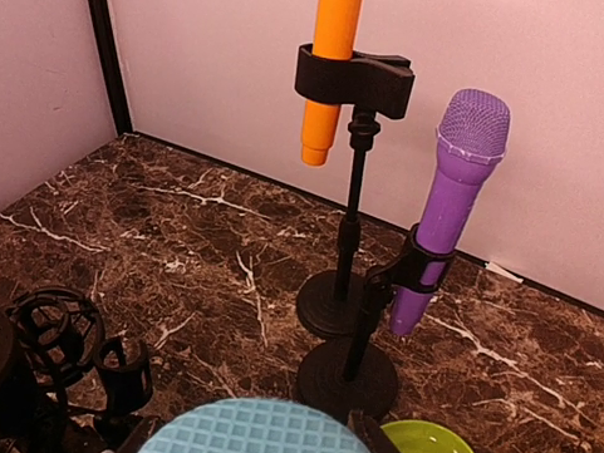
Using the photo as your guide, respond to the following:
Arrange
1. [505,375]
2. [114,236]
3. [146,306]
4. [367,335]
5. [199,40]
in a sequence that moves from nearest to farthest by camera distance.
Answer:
[367,335]
[505,375]
[146,306]
[114,236]
[199,40]

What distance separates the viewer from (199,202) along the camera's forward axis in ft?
2.337

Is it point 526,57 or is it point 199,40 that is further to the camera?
point 199,40

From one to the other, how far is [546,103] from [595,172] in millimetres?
112

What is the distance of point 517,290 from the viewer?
573 millimetres

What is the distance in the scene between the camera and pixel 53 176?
77.8 centimetres

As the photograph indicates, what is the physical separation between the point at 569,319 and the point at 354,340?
0.359 m

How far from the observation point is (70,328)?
0.300 meters

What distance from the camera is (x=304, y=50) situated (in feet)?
1.092

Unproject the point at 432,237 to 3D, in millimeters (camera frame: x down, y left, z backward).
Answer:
(8, -97, -310)

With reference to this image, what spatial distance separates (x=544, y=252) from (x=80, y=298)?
0.598 meters

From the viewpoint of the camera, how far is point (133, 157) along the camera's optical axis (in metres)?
0.821

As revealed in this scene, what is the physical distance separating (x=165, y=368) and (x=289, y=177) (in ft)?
1.355

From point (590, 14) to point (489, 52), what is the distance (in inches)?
5.44

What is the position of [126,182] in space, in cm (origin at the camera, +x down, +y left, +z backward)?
(-8.2, 32.7, -75.4)

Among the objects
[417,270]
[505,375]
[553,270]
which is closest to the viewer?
[417,270]

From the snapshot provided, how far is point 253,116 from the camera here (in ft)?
2.386

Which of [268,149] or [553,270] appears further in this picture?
[268,149]

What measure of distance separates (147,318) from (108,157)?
17.69 inches

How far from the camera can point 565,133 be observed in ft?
1.526

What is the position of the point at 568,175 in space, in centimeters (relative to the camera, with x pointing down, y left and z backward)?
(-6.5, -35.1, -49.1)

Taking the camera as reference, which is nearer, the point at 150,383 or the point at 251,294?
the point at 150,383

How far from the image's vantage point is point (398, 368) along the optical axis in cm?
48.1
